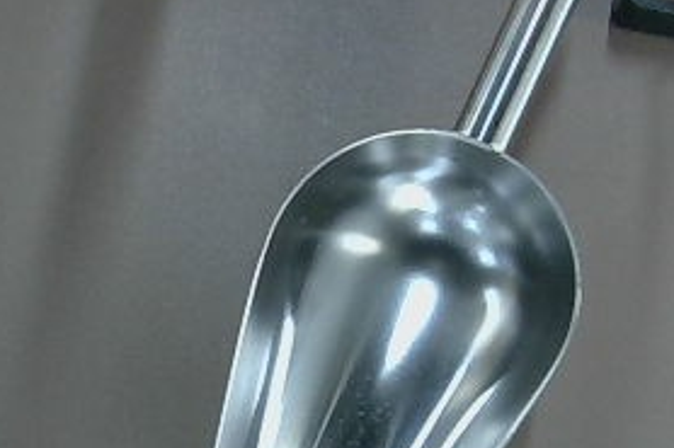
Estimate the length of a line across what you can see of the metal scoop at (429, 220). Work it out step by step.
Actual size ≈ 8.8 cm
Endpoints: (308, 174), (577, 278)
Apparent size = sqrt((577 - 308)^2 + (278 - 174)^2) = 288 px
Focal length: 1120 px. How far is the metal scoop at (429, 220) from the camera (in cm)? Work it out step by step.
Distance from the camera = focal length * actual size / apparent size = 1120 * 8.8 / 288 = 34.2 cm
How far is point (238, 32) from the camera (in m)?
0.403
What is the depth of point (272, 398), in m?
0.355
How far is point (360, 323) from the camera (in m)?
0.358
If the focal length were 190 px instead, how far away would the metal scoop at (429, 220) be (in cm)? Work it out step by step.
Distance from the camera = focal length * actual size / apparent size = 190 * 8.8 / 288 = 5.8 cm
